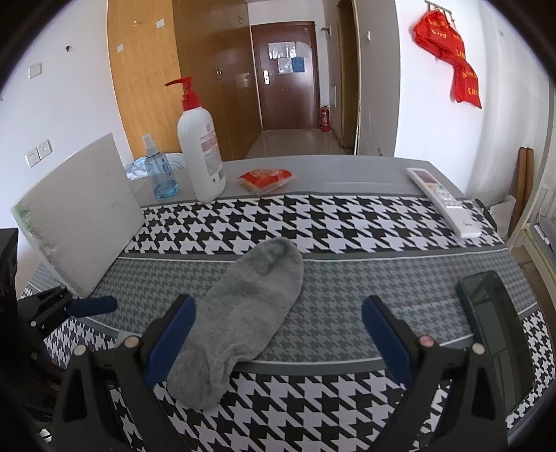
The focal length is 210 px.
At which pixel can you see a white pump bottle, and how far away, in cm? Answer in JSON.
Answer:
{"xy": [202, 153], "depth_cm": 27.1}

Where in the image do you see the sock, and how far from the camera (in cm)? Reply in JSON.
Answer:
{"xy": [247, 316], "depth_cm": 16.3}

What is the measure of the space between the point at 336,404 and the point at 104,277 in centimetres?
30.9

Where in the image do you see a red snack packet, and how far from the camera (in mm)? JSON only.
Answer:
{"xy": [266, 179], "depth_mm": 309}

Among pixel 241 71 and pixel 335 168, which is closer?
pixel 335 168

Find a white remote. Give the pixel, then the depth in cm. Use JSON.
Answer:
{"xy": [445, 202], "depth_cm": 23.9}

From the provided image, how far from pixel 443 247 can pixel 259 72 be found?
3.758 meters

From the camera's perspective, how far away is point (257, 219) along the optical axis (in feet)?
0.904

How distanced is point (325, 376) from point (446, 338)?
114 millimetres

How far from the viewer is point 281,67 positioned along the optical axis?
266.4 cm

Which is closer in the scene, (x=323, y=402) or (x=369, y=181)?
(x=323, y=402)

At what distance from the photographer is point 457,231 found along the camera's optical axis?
20.4cm

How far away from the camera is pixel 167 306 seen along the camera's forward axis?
185 millimetres

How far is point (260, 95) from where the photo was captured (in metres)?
3.018

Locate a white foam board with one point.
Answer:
(80, 216)

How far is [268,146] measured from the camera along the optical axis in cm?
274.6

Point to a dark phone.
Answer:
(497,330)

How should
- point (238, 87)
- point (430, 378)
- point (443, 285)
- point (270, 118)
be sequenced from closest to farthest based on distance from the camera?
point (430, 378) → point (443, 285) → point (238, 87) → point (270, 118)

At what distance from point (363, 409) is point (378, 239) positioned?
7.15 inches

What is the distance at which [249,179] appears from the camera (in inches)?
12.90

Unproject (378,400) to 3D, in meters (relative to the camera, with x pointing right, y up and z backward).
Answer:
(0.072, -0.118, -0.107)

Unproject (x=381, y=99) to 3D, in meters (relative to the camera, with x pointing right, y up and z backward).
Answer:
(0.695, 0.924, -1.093)

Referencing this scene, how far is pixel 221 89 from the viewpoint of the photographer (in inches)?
61.71
